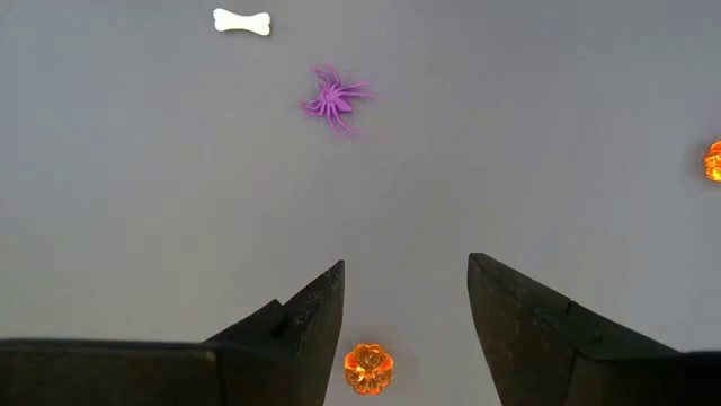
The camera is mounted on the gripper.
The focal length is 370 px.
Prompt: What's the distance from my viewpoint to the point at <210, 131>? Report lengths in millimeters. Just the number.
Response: 169

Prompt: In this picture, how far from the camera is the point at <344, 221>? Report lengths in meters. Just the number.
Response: 0.174

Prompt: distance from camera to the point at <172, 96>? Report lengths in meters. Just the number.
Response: 0.167

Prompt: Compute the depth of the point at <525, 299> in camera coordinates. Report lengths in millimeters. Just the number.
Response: 73

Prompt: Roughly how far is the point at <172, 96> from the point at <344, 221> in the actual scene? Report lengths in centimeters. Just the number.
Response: 9.8

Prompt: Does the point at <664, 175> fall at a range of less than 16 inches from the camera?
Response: Yes.

